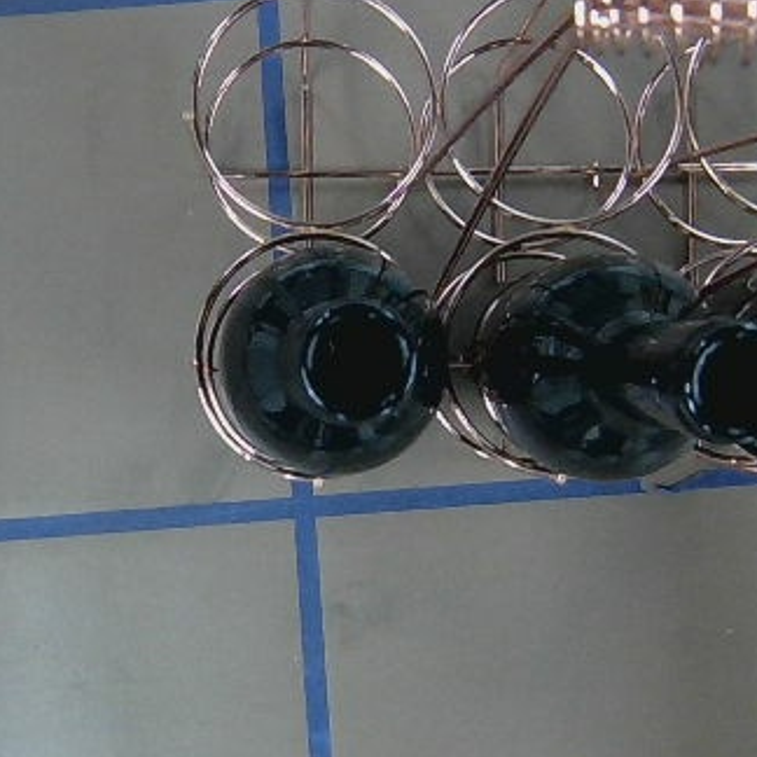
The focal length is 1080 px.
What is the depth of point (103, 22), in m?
0.494
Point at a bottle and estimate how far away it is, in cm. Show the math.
Location: (596, 372)
Opposite edges: (597, 254), (664, 464)
Apparent size = √((664 - 597)² + (464 - 254)²) = 220 px
True size ≈ 6.8 cm
Depth = focal length × true size / apparent size = 1080 × 6.8 / 220 = 33.4 cm
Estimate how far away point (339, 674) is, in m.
0.489
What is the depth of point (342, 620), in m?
0.490
